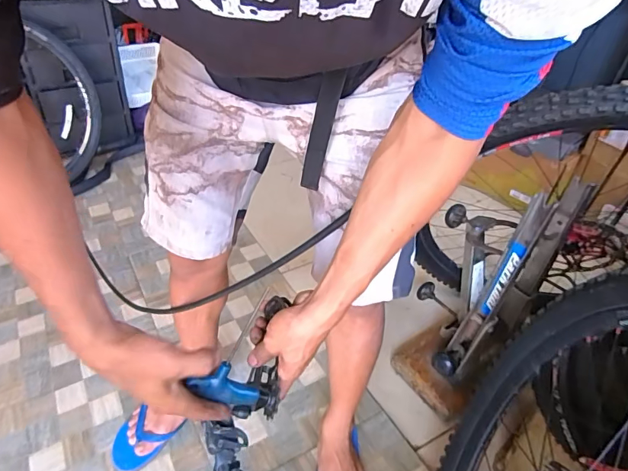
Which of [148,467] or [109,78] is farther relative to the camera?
[109,78]

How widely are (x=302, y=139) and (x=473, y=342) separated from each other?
65.8 centimetres

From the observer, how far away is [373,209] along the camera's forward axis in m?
0.420

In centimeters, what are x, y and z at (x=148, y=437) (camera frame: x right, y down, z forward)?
(-34.8, 42.3, 86.6)

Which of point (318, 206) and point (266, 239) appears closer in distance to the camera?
point (318, 206)

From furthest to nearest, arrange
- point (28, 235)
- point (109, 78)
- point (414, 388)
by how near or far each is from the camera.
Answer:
point (109, 78), point (414, 388), point (28, 235)

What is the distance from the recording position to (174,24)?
0.275 meters

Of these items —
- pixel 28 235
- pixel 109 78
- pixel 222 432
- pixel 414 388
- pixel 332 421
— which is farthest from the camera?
pixel 109 78

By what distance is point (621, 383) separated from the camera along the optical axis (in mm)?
820

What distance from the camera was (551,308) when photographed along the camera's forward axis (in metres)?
0.687

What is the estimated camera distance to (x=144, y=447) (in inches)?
33.76

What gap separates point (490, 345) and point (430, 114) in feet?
2.791

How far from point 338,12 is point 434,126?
0.154 m

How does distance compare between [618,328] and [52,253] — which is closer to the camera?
[52,253]

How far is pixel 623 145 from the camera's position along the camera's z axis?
1343mm

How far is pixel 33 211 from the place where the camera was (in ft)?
1.110

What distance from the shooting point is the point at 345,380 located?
78.3 cm

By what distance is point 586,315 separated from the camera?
24.29 inches

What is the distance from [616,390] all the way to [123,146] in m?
1.775

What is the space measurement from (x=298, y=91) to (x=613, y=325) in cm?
49.0

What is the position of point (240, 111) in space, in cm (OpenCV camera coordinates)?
(-9.2, -15.3, 52.0)

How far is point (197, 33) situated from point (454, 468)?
32.38 inches

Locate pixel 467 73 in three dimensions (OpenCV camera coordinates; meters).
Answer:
(0.105, -0.112, 0.306)
